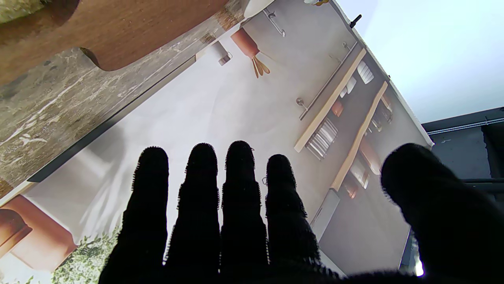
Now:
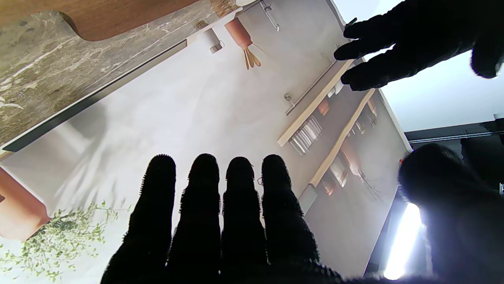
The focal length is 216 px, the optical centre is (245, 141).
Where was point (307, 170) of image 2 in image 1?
[327, 174]
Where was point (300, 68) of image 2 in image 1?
[309, 71]
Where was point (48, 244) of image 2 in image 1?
[76, 272]
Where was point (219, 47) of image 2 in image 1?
[228, 59]
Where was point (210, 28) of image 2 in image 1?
[217, 41]
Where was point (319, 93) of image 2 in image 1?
[331, 94]
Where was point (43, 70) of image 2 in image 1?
[65, 103]
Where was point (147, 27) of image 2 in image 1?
[161, 50]
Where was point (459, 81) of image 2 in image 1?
[470, 66]
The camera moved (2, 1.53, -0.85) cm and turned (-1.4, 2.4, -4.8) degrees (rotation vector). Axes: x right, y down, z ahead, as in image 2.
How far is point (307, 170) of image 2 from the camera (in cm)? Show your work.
In image 1: (327, 174)
Lens distortion: small
Corrected for the turn = (327, 174) rotated by (1.4, -2.4, 4.8) degrees = (314, 174)
Shift in x = 314 - 307 = 7 px, too small to triangulate
Estimated depth: about 75.2 cm
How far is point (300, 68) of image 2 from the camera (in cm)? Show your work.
In image 1: (309, 71)
Lens distortion: small
Corrected for the turn = (309, 71) rotated by (1.4, -2.4, 4.8) degrees = (306, 71)
Shift in x = 306 - 300 = 6 px, too small to triangulate
Estimated depth: about 80.6 cm
